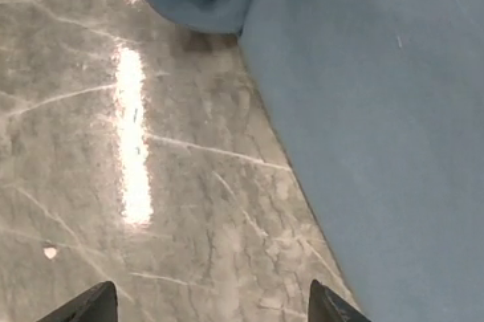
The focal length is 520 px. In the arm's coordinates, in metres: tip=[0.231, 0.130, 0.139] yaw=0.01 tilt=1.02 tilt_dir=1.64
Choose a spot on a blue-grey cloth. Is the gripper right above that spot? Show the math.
Blue-grey cloth: at (446, 64)
Spot straight below the gripper: (242, 303)
Offset right in the picture ≈ 0.111 m
Offset up in the picture ≈ 0.129 m
Picture right, in the arm's axes = (cos(yaw), sin(yaw)) = (cos(0.01), sin(0.01)) = (1.000, 0.010)
Picture up, in the arm's axes = (-sin(yaw), cos(yaw)) = (-0.010, 1.000)
Move = offset right * picture right + offset up * picture up = 0.111 * (1.000, 0.010) + 0.129 * (-0.010, 1.000) = (0.110, 0.130) m
Goal = tip + move = (0.231, 0.130) + (0.110, 0.130) = (0.341, 0.260) m
Distance to move = sqrt(0.110^2 + 0.130^2) = 0.170 m
Lined up (within 0.02 m)? 0.170 >= 0.02, so no
